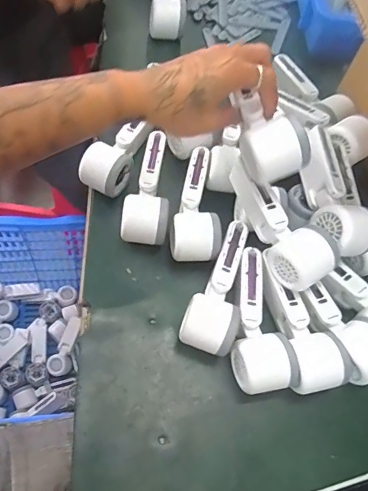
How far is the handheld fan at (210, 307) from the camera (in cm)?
49.5
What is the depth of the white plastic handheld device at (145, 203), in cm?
54.2
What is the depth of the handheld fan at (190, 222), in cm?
53.3
